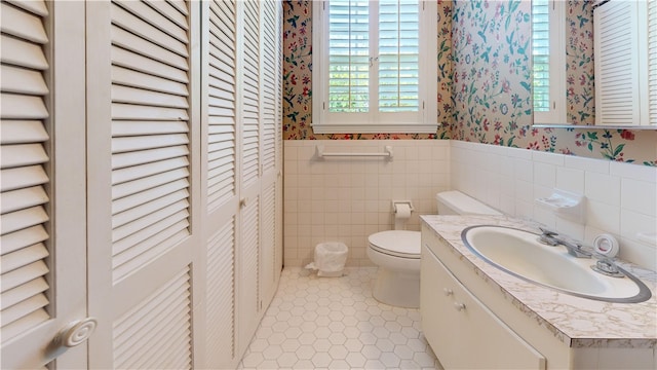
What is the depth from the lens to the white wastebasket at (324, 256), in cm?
278.5
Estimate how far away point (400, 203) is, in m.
2.922
